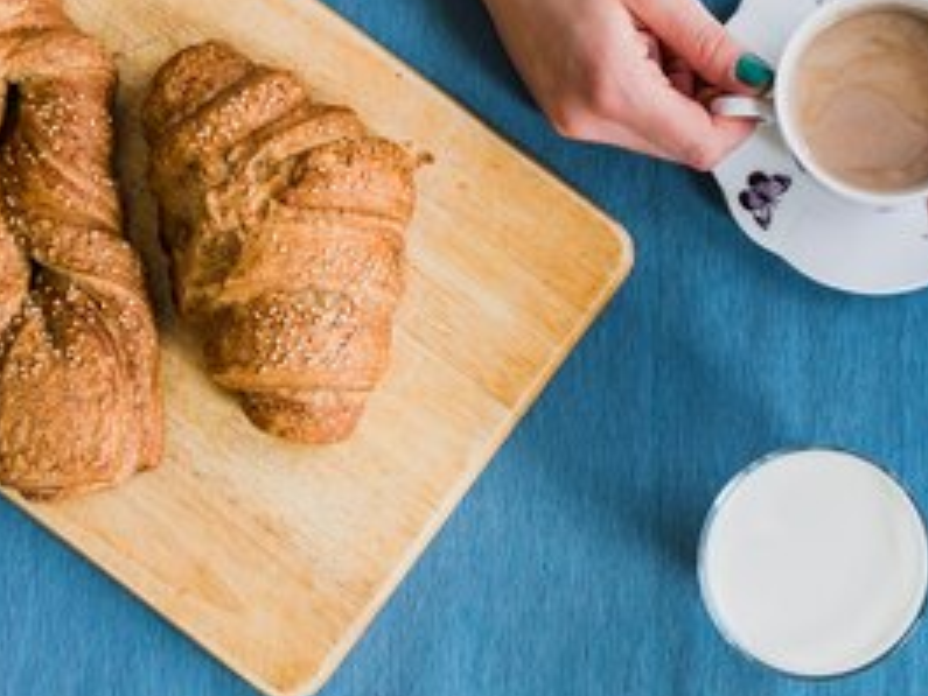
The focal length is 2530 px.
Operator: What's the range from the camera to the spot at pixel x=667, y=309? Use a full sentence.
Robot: In camera coordinates, the spot at pixel x=667, y=309 has a depth of 1011mm.
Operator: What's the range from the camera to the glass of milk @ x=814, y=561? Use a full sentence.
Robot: In camera coordinates, the glass of milk @ x=814, y=561 has a depth of 986mm.
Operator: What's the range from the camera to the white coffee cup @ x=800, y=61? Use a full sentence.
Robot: In camera coordinates, the white coffee cup @ x=800, y=61 has a depth of 971mm.
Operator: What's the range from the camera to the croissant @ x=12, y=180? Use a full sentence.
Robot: In camera coordinates, the croissant @ x=12, y=180 has a depth of 970mm.
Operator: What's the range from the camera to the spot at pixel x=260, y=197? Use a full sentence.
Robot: In camera coordinates, the spot at pixel x=260, y=197 has a depth of 944mm.
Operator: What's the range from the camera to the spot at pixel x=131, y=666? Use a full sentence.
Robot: In camera coordinates, the spot at pixel x=131, y=666 has a depth of 999mm.
